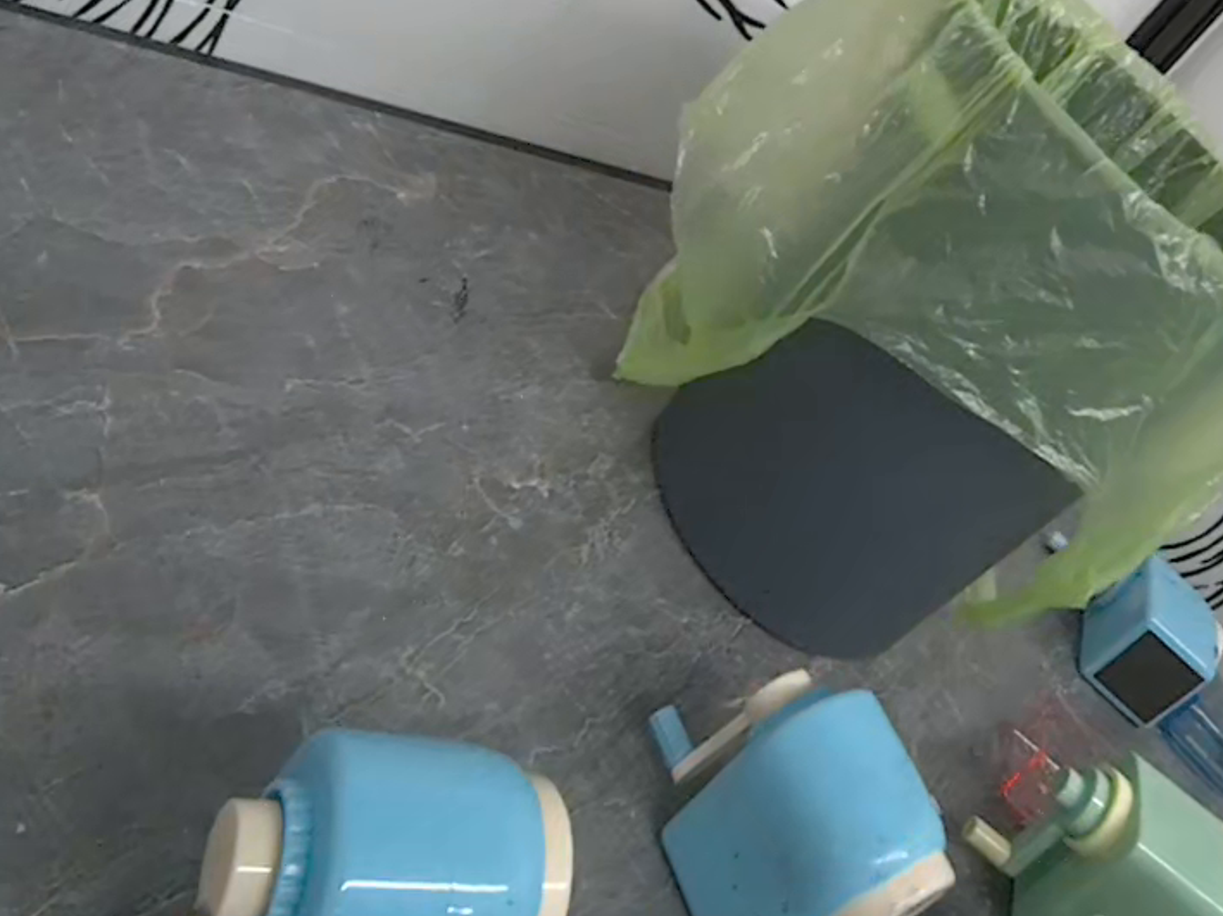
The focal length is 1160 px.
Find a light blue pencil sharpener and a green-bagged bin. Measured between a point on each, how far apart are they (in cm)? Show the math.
Light blue pencil sharpener: at (802, 839), depth ≈ 36.6 cm
Green-bagged bin: at (953, 178), depth ≈ 40.2 cm
Gap in the image plane ≈ 20.6 cm
Depth gap = 40.2 − 36.6 = 3.6 cm
Total distance = √(gap in the image plane² + depth gap²) = √(20.6² + 3.6²) = 20.9 cm
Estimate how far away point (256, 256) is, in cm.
47.8
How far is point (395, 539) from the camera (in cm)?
42.8
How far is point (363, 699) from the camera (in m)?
0.376
